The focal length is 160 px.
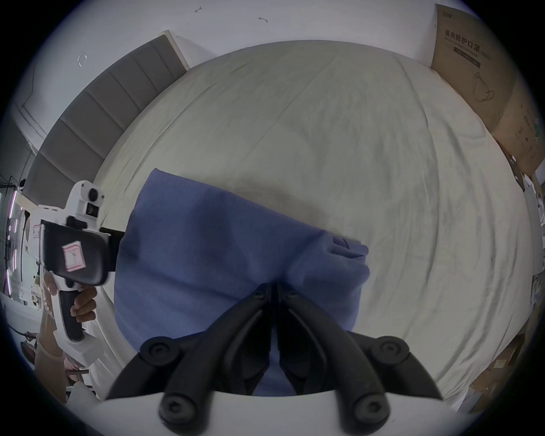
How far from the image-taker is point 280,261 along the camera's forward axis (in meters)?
0.13

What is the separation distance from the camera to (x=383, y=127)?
15.9 centimetres

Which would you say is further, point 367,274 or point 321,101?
point 321,101

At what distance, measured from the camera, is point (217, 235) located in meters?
0.15

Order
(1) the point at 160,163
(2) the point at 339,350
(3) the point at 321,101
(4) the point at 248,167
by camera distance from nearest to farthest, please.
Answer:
(2) the point at 339,350, (4) the point at 248,167, (3) the point at 321,101, (1) the point at 160,163

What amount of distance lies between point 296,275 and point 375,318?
0.08 meters

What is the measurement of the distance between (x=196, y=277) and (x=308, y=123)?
0.23 metres

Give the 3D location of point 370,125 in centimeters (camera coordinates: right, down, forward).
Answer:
(12.9, -12.3, 16.4)

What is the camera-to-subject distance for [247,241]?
14.1 centimetres

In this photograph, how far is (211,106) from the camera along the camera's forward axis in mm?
261

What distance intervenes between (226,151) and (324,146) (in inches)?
4.79

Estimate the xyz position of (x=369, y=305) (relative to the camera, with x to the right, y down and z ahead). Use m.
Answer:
(0.078, 0.070, 0.103)

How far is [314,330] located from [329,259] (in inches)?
2.43

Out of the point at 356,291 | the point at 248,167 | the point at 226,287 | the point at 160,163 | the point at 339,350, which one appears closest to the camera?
the point at 339,350

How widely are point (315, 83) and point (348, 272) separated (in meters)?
0.32

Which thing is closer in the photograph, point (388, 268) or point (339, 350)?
point (339, 350)

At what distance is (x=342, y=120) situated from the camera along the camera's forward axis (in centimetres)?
17.5

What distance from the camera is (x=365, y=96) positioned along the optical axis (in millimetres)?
189

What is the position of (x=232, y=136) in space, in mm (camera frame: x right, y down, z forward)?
(-56, -115, 203)

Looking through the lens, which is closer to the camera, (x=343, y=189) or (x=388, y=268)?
(x=388, y=268)

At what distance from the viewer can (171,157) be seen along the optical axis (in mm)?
223

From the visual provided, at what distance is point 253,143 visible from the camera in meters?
0.19

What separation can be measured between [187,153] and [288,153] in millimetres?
158
